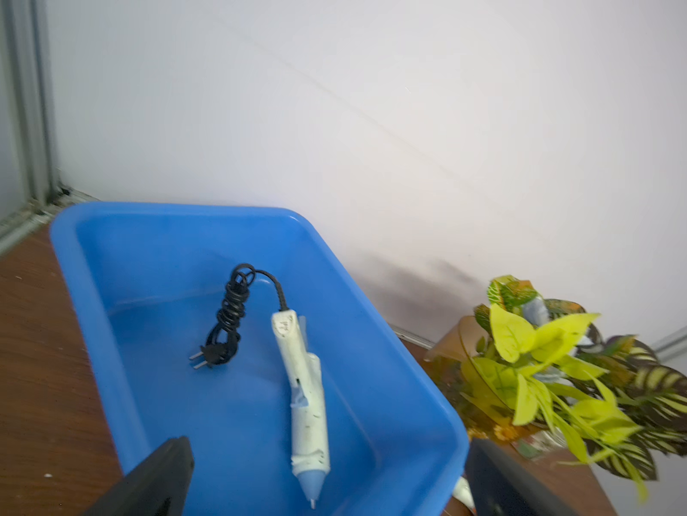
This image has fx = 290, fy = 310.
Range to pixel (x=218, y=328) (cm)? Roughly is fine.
34 cm
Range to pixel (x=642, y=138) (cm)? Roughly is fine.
42 cm
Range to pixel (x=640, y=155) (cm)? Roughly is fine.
43 cm
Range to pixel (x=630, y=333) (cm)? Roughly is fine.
65 cm
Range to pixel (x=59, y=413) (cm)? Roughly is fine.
24 cm
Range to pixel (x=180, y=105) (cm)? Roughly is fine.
38 cm
